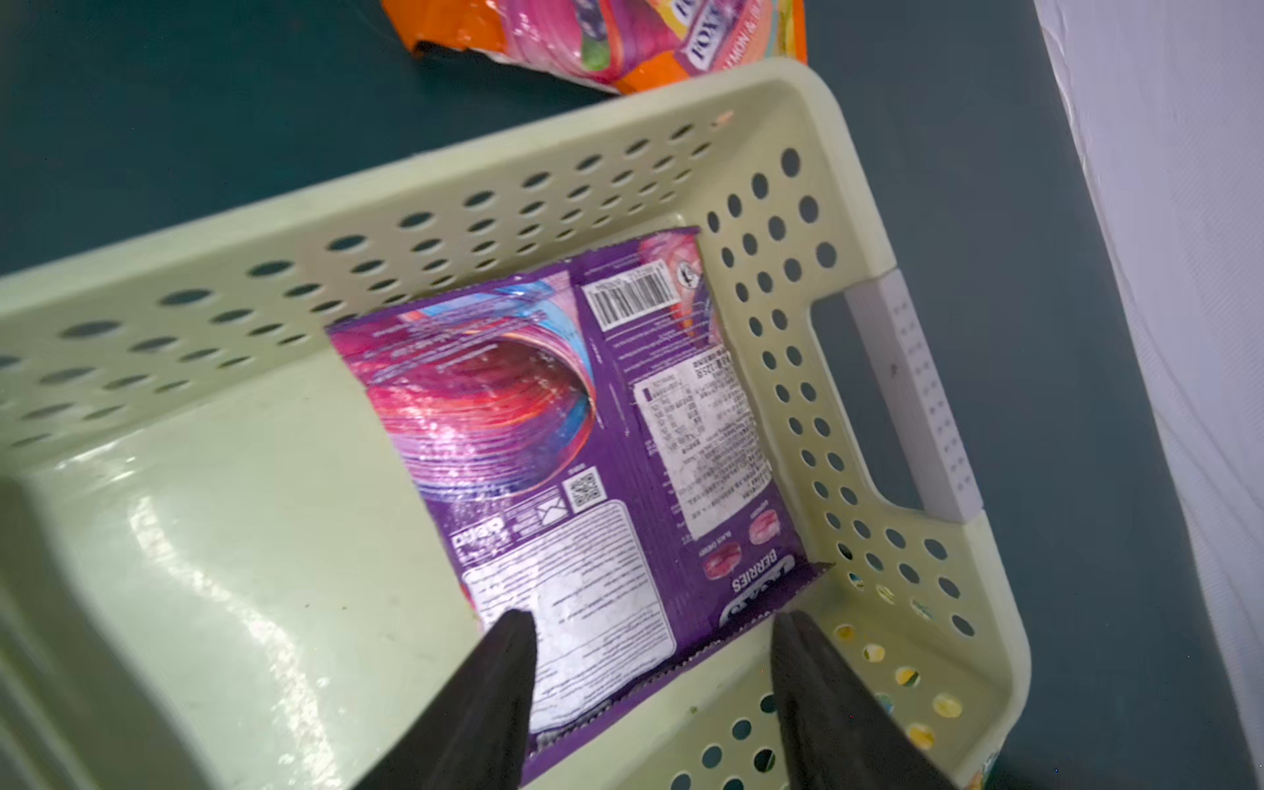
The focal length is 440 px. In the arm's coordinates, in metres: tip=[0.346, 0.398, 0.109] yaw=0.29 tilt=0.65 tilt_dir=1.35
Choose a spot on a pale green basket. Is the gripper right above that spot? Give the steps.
Pale green basket: at (479, 185)
Where the gripper would land: (579, 552)
Offset right in the image ≈ -0.038 m
Offset up in the image ≈ 0.095 m
Image right, in the arm's axes = (cos(yaw), sin(yaw)) = (cos(0.29), sin(0.29)) = (0.958, 0.286)
Image up, in the arm's axes = (-sin(yaw), cos(yaw)) = (-0.286, 0.958)
Move = offset right × image right + offset up × image up = -0.038 × (0.958, 0.286) + 0.095 × (-0.286, 0.958) = (-0.064, 0.080) m
Goal = tip + move = (0.346, 0.398) + (-0.064, 0.080) = (0.282, 0.478) m
Distance to move = √((-0.064)² + 0.080²) = 0.102 m
Lined up (within 0.02 m)? 0.102 ≥ 0.02, so no
